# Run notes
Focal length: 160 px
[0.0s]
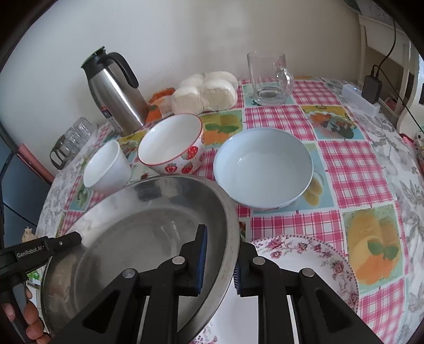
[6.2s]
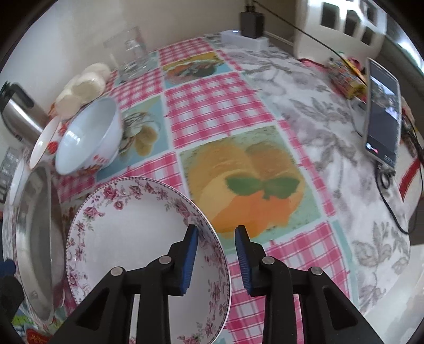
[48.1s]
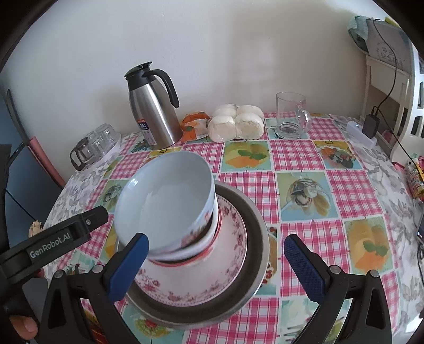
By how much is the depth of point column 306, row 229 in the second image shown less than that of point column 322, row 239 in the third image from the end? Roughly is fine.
3 cm
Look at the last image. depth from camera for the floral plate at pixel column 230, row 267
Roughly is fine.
19 cm
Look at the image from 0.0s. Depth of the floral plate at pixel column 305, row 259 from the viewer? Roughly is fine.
15 cm
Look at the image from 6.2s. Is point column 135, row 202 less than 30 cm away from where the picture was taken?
yep
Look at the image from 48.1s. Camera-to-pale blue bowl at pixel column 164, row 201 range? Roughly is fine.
17 cm
